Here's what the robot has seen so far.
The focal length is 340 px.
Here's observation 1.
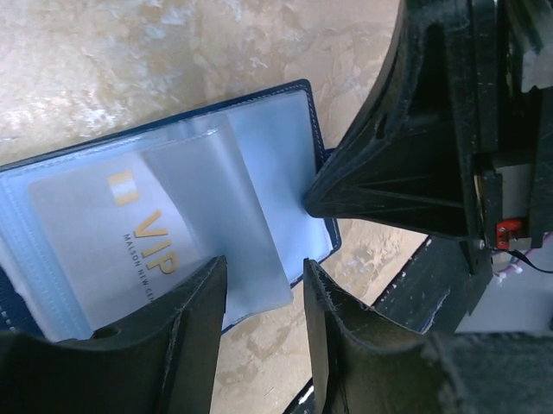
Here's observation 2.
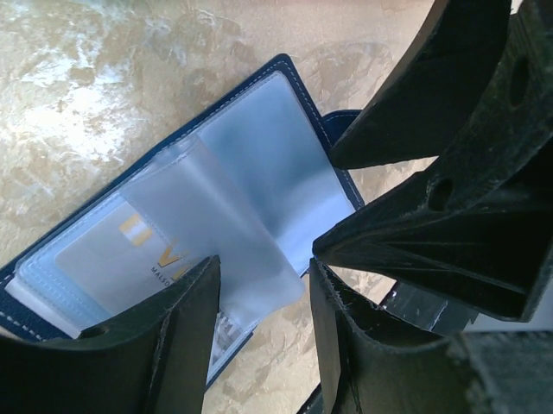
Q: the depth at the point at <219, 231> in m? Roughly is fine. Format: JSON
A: {"estimate_m": 0.15}
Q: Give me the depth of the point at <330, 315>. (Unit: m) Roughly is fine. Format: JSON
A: {"estimate_m": 0.09}
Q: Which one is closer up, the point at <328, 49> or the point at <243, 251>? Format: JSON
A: {"estimate": "point at <243, 251>"}
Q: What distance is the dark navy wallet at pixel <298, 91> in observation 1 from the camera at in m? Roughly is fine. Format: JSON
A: {"estimate_m": 0.17}
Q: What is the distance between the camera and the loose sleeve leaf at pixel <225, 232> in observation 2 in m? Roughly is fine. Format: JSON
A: {"estimate_m": 0.15}
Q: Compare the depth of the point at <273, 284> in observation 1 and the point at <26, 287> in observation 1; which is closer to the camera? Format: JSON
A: {"estimate": "point at <26, 287> in observation 1"}
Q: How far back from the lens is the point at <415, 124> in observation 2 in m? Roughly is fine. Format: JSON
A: {"estimate_m": 0.15}
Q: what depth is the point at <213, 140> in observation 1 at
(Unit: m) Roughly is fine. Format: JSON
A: {"estimate_m": 0.14}
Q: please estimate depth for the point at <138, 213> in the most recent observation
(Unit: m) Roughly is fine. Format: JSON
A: {"estimate_m": 0.13}
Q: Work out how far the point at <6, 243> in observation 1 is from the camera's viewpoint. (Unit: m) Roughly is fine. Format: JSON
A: {"estimate_m": 0.10}
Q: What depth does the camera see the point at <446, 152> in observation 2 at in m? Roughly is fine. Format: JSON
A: {"estimate_m": 0.08}
